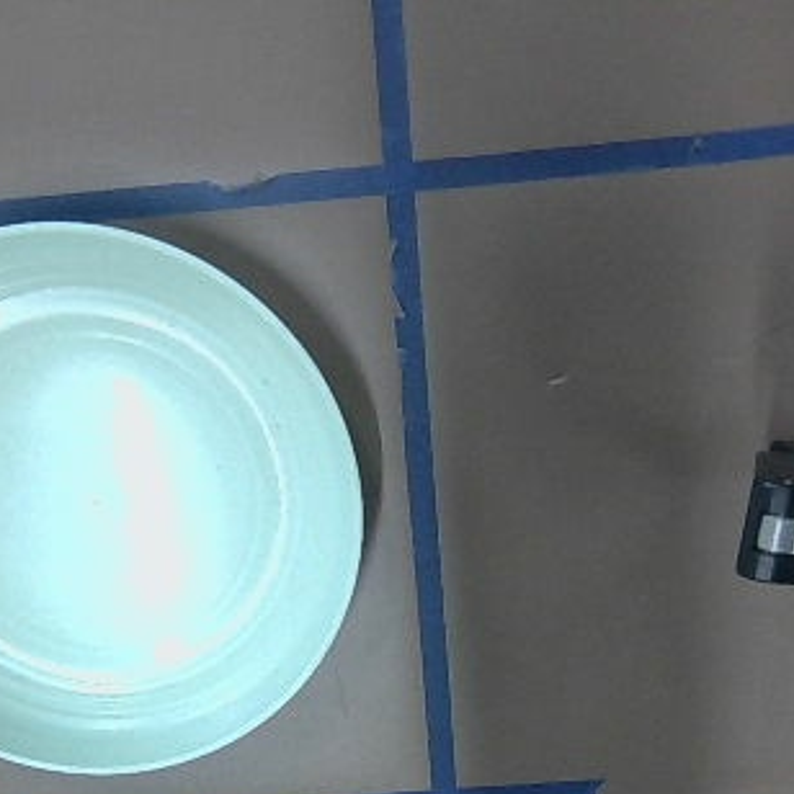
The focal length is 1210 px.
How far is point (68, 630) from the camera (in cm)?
45.2
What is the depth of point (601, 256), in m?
0.411
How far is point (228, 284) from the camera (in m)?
0.395
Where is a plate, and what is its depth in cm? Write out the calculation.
Position in the image: (78, 485)
Edge pixels: (77, 225), (77, 772)
Size in pixels = 772 - 225 = 547 px
Real size ≈ 19.8 cm
Depth = focal length · real size / size in pixels = 1210 · 19.8 / 547 = 43.8 cm
